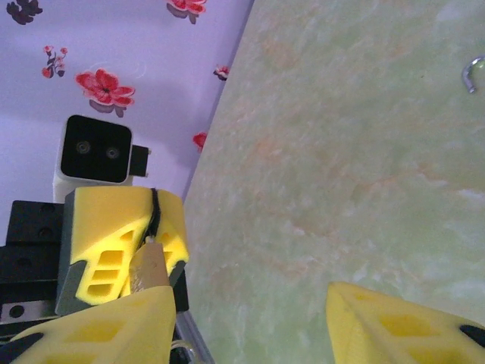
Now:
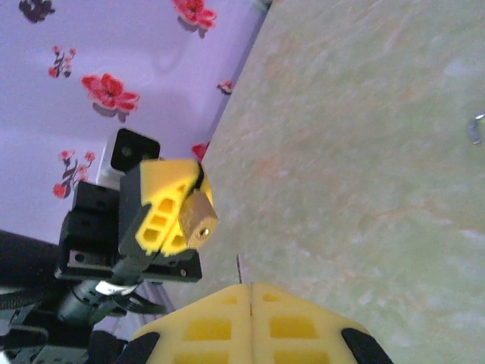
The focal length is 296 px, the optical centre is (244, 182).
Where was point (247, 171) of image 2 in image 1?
[243, 154]
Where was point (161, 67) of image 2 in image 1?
[154, 58]
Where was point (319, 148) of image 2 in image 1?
[310, 121]
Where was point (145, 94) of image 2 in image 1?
[140, 87]
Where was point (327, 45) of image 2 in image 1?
[316, 12]
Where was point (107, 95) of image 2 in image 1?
[103, 91]
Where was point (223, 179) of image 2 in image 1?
[221, 165]
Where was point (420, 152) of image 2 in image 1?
[412, 110]
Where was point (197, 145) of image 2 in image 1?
[197, 134]
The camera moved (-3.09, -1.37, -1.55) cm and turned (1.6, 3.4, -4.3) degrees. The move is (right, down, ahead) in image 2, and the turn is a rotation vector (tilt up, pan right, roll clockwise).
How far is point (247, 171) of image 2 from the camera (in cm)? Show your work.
In image 1: (243, 154)
Lens distortion: small
Without the rotation = (243, 154) rotated by (-1.6, -3.4, 4.3) degrees = (227, 162)
Disparity in x = 227 - 247 = -20 px
Pixels from centre = 227 - 244 = -17 px
Depth = (focal length * move right - pixels from centre * move ahead) / disparity = (296 * (-3.09) - (-17) * (-1.55)) / (-20) = (-914.64 - 26.35) / (-20) = -940.99 / (-20) = 47.0 cm
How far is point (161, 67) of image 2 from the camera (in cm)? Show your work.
In image 1: (154, 58)
Lens distortion: small
Without the rotation = (154, 58) rotated by (-1.6, -3.4, 4.3) degrees = (145, 58)
Disparity in x = 145 - 161 = -16 px
Pixels from centre = 145 - 244 = -99 px
Depth = (focal length * move right - pixels from centre * move ahead) / disparity = (296 * (-3.09) - (-99) * (-1.55)) / (-16) = (-914.64 - 153.45) / (-16) = -1068.09 / (-16) = 66.8 cm
